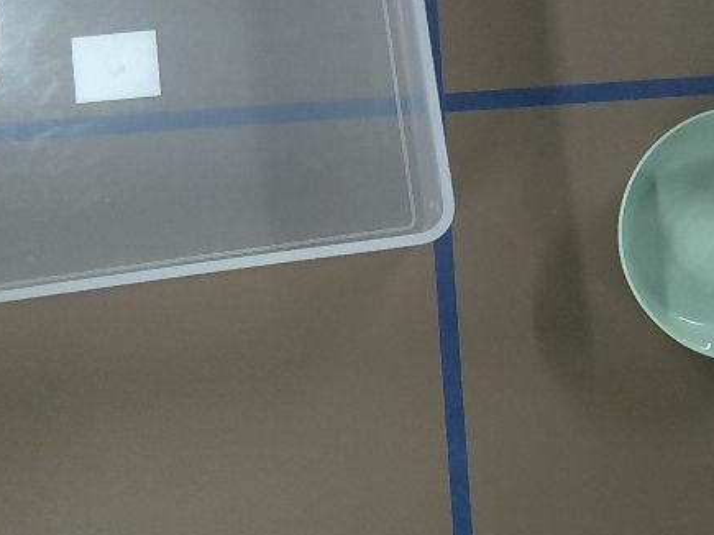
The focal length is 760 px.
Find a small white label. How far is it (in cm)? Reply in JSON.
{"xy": [117, 66], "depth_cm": 39.8}
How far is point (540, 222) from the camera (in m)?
0.398
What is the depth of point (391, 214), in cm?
39.8
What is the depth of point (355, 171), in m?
0.398
